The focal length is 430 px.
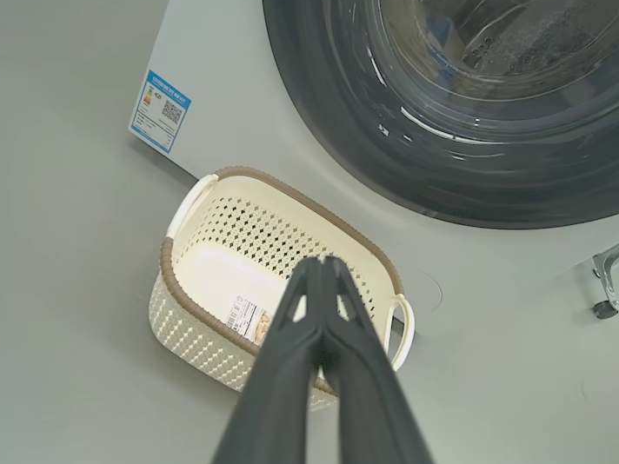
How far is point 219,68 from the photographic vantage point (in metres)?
0.516

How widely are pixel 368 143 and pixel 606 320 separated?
1.130 metres

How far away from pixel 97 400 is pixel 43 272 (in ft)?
0.524

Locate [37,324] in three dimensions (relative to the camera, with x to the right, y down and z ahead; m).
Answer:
(-0.289, 0.099, 0.460)

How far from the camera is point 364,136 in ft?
1.560

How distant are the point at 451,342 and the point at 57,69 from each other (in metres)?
0.818

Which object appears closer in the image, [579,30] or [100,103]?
[579,30]

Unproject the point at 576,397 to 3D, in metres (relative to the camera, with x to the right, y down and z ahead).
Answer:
(0.569, 0.354, 0.907)

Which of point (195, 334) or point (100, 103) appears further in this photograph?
point (100, 103)

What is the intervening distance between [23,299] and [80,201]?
15.1 centimetres

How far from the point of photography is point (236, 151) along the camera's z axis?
0.590 m

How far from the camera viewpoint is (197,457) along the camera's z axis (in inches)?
18.37

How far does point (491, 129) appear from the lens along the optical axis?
18.71 inches

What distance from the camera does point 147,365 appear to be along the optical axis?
0.493m

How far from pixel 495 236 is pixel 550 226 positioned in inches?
3.30

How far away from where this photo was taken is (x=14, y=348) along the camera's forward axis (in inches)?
17.19

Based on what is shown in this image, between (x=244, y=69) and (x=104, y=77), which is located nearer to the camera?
(x=244, y=69)

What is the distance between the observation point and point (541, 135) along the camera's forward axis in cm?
45.4

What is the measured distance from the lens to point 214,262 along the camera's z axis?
0.607 m

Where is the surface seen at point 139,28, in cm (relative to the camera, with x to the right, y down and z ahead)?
(-34.5, -41.3, 84.1)

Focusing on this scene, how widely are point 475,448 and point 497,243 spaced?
1.133 feet
